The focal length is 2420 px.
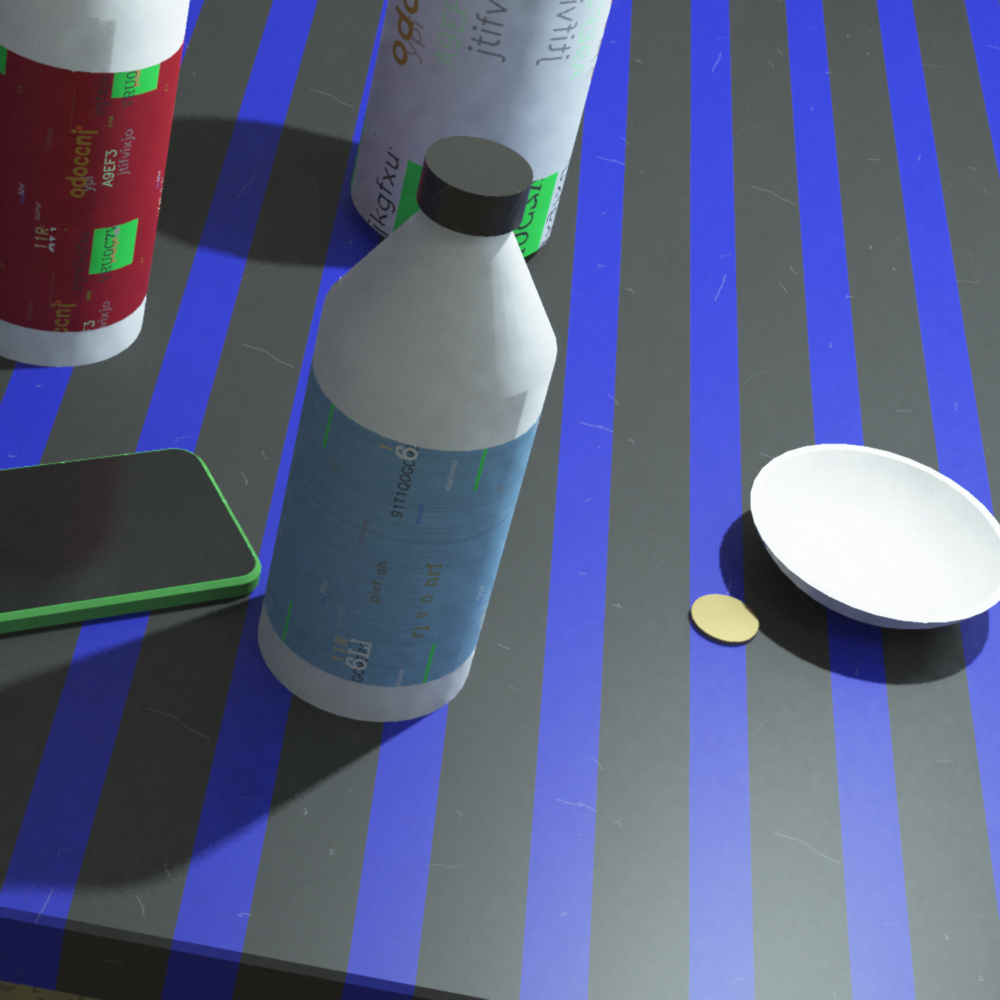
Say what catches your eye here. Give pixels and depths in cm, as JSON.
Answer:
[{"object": "bowl", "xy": [878, 536], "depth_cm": 86.0}, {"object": "coin", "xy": [724, 619], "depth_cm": 80.9}]

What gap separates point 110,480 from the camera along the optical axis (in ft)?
2.584

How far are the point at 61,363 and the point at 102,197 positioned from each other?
69 mm

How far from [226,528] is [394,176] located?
201 mm

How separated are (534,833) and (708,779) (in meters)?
0.065

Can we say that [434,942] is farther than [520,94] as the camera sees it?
No

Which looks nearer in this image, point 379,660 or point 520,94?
point 379,660

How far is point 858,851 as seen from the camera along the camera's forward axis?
0.739 meters

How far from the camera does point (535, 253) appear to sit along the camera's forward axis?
965 mm

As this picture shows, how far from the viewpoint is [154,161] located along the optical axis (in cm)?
81.2

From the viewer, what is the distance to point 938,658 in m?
0.820

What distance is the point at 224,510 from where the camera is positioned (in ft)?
2.585

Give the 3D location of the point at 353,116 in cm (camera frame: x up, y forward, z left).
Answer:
(16.1, 101.8, 6.2)

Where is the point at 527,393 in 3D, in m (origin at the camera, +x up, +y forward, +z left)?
(0.030, 0.675, -0.008)

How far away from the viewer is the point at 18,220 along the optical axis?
0.805 m

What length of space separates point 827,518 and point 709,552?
0.051 meters

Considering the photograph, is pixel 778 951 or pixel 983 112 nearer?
pixel 778 951

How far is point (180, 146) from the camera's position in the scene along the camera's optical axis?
971 millimetres
